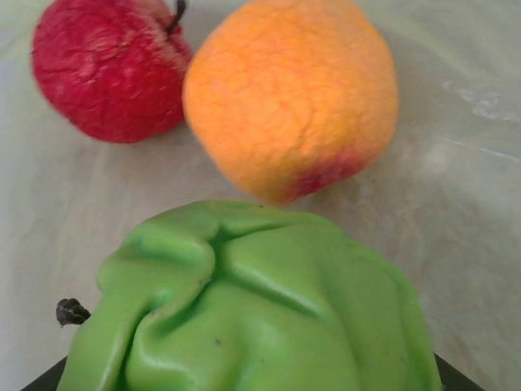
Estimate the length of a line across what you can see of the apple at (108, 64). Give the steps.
True size ≈ 6.2 cm
Opposite edges: (44, 96), (182, 28)
Apparent size = sqrt((182 - 44)^2 + (96 - 28)^2) = 154 px
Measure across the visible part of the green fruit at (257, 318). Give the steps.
True size ≈ 6.7 cm
Opposite edges: (89, 318), (423, 318)
Apparent size = 423 - 89 = 334 px
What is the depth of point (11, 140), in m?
0.22
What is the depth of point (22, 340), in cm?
16.3
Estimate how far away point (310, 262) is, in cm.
7.3
